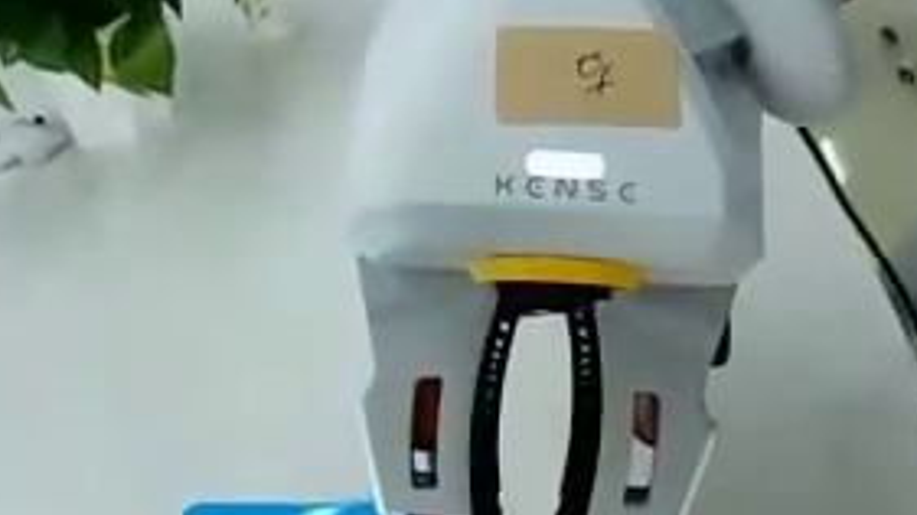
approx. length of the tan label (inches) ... 1.0
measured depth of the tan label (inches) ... 3.5
